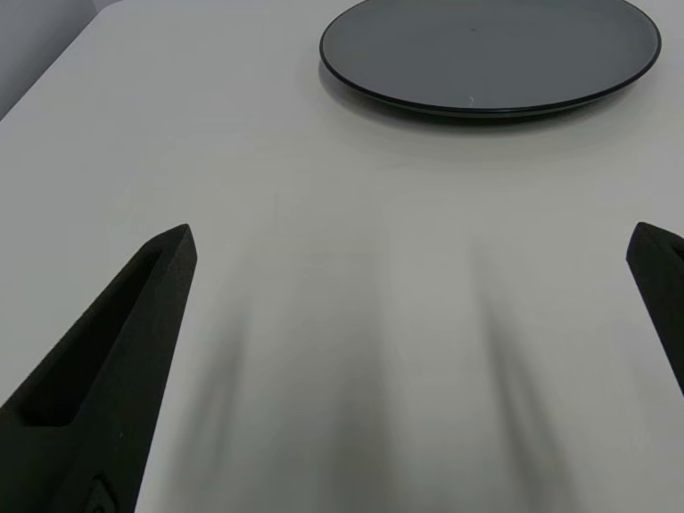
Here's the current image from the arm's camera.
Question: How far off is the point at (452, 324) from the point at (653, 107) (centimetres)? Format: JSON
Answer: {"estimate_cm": 21.3}

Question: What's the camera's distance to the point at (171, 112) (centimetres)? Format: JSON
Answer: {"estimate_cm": 39.9}

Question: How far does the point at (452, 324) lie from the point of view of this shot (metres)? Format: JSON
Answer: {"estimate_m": 0.232}

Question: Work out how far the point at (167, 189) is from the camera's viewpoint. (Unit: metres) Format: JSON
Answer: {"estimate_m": 0.329}

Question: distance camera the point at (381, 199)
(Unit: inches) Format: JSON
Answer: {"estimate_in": 11.8}

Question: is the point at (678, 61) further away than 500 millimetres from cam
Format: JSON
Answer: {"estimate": false}

